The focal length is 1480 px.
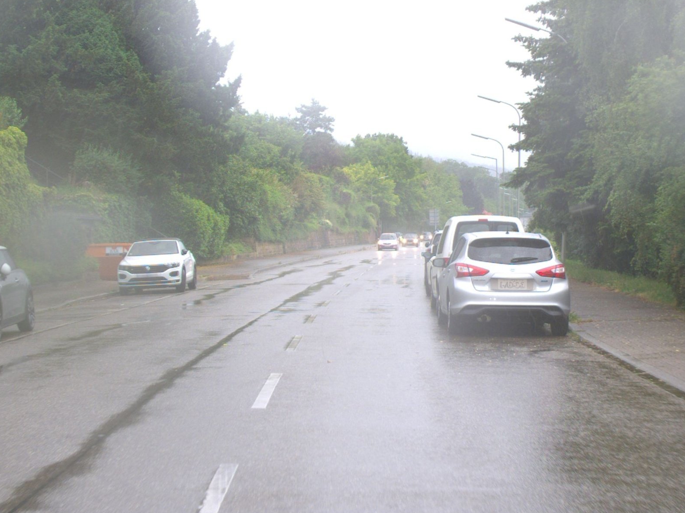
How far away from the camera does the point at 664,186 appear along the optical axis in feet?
96.0

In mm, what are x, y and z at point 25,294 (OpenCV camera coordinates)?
(-4812, 580, 22492)

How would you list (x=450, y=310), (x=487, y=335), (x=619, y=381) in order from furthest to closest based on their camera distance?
(x=450, y=310) > (x=487, y=335) > (x=619, y=381)

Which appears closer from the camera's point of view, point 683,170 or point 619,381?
point 619,381

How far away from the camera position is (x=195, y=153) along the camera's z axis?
6558cm

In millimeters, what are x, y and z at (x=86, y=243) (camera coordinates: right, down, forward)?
(-7552, -367, 43753)

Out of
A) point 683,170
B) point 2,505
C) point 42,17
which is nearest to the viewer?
point 2,505

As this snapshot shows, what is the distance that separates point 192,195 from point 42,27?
33.9 feet

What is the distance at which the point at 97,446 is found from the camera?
10.3 meters

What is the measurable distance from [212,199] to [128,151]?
420 cm

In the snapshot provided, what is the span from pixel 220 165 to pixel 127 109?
7140mm

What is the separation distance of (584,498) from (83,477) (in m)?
3.01

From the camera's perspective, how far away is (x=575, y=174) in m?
38.5

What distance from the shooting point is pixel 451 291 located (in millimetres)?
24587

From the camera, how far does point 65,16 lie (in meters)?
61.1

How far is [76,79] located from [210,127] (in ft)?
19.9

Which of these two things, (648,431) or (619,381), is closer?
(648,431)

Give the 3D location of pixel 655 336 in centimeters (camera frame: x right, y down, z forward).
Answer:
(421, 106, 1997)

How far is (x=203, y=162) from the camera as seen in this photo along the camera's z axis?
215 feet

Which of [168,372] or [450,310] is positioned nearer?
[168,372]

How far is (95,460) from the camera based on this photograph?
9625mm

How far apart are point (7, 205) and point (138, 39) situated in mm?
23182

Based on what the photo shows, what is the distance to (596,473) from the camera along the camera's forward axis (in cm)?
916
